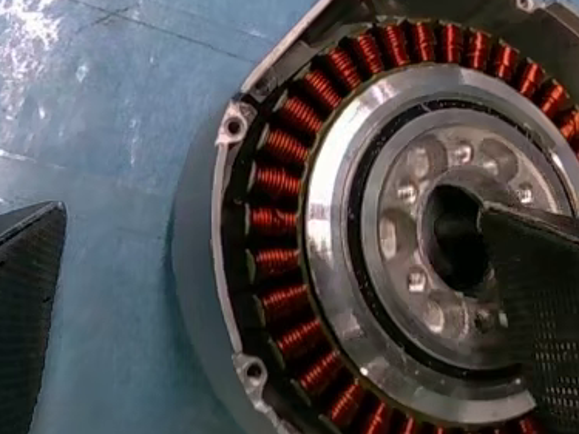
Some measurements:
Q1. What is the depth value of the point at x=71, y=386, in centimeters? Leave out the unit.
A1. 10.4

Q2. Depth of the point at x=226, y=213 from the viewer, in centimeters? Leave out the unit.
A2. 9.7

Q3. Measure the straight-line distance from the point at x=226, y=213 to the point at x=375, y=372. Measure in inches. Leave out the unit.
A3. 1.3

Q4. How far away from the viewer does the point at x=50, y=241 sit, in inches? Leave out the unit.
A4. 3.4

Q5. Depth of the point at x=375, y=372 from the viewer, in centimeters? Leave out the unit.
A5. 9.9

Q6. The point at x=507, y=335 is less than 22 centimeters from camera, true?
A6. yep

